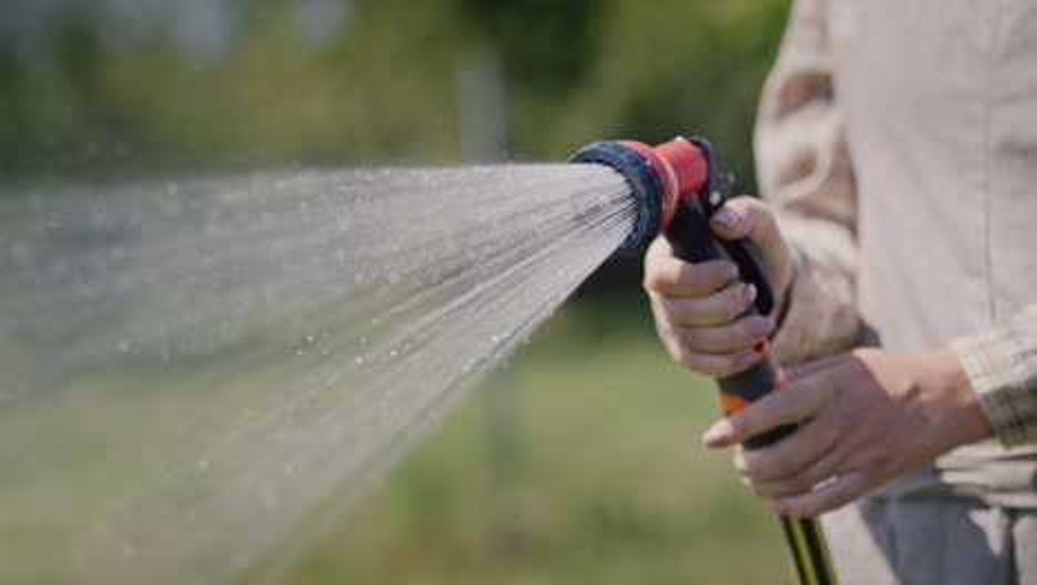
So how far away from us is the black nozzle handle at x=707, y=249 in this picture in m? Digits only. 1.103
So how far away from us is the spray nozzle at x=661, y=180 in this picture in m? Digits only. 1.043
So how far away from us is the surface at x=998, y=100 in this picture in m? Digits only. 1.119
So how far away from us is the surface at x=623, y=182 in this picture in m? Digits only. 1.034
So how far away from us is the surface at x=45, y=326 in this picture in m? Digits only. 1.038
